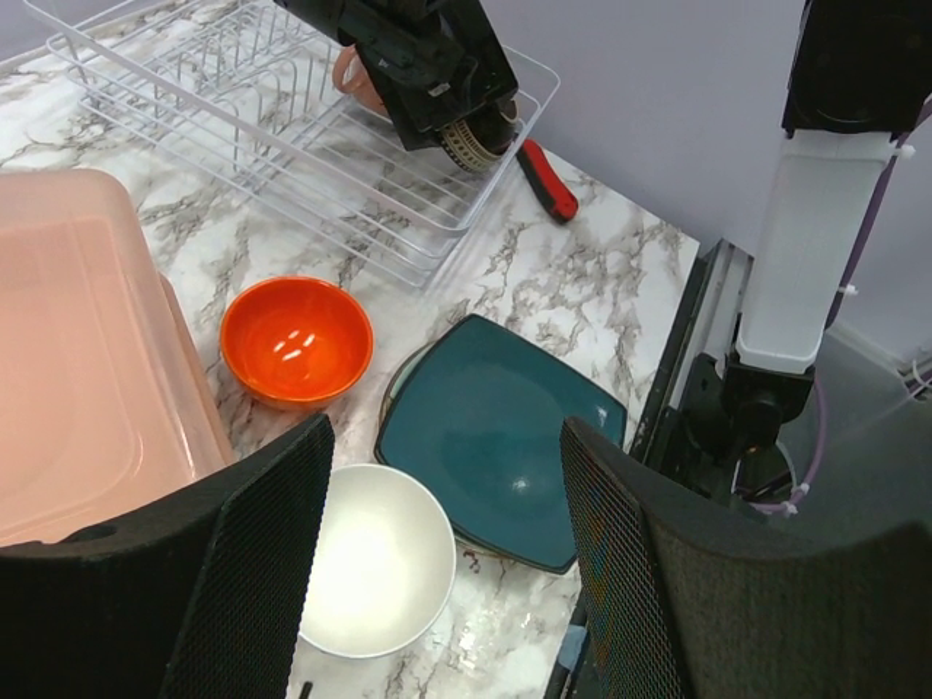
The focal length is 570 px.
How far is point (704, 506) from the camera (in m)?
0.09
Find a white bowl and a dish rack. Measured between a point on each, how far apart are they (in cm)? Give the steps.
White bowl: pixel (383, 568), depth ≈ 40.7 cm
Dish rack: pixel (222, 83), depth ≈ 62.9 cm
Difference across the image ≈ 50.4 cm
Depth difference = 62.9 − 40.7 = 22.2 cm
Distance = √(difference across the image² + depth difference²) = √(50.4² + 22.2²) = 55.1 cm
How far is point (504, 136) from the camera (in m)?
0.58
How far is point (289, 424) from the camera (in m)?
0.45
